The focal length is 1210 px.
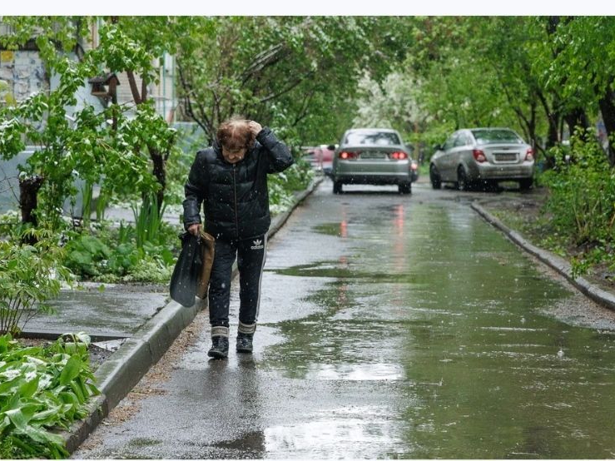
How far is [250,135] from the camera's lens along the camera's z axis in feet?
27.8

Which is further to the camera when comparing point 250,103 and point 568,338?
point 250,103

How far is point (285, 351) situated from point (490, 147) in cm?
2419

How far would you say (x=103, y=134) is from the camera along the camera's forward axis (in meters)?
12.4

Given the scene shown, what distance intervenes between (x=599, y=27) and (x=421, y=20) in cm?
1997

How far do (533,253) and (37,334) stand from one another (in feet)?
30.1

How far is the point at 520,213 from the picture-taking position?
23.8m

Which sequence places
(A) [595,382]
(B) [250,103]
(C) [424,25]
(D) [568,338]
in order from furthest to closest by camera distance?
(C) [424,25], (B) [250,103], (D) [568,338], (A) [595,382]

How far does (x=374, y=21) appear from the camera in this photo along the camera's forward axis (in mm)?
28345

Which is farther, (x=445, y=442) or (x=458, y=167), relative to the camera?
(x=458, y=167)

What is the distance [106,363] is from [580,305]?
5.49 meters

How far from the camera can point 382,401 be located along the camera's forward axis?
700 cm

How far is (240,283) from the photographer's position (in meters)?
8.82

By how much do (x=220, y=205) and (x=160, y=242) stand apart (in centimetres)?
525

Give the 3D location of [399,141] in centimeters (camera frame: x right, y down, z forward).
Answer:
(252, -242, 3307)

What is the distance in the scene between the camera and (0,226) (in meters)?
13.2

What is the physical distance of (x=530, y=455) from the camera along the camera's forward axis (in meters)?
5.76

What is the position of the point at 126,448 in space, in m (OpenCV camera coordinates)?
(-0.88, 1.06, 5.89)

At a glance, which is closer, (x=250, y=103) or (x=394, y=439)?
(x=394, y=439)

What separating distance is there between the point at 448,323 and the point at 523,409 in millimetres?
3282

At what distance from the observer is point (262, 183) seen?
8.58 m

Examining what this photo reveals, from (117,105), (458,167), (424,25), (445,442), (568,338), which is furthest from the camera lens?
(424,25)

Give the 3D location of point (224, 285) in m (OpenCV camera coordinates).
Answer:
(-0.59, 0.39, 8.66)
